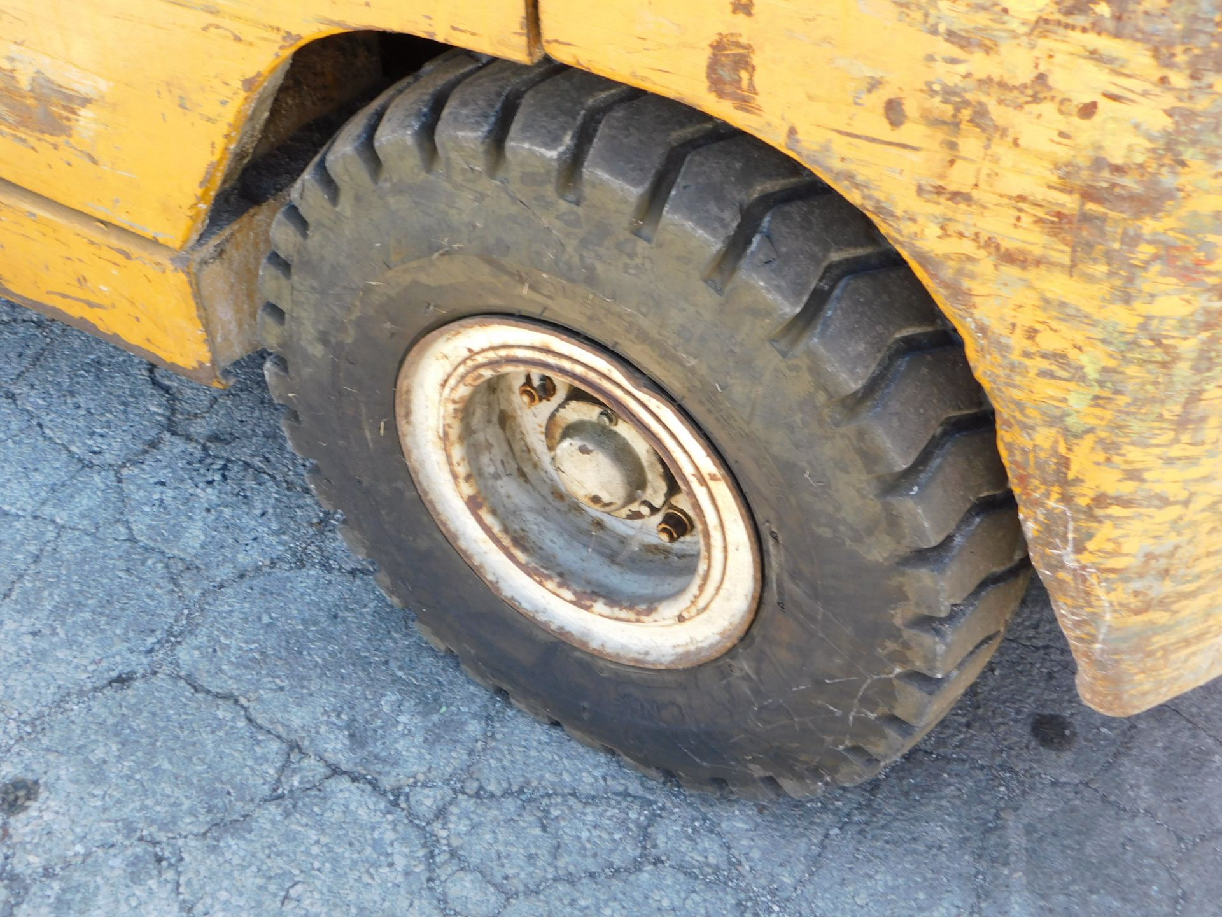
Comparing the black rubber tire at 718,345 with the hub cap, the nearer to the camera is the black rubber tire.
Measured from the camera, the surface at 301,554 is 6.9 ft away.
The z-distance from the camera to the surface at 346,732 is 6.3 ft.
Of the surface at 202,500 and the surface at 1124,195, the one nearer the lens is the surface at 1124,195.
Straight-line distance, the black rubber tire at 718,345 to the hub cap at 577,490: 1.1 ft.
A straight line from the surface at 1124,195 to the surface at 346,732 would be 3.5 ft long.
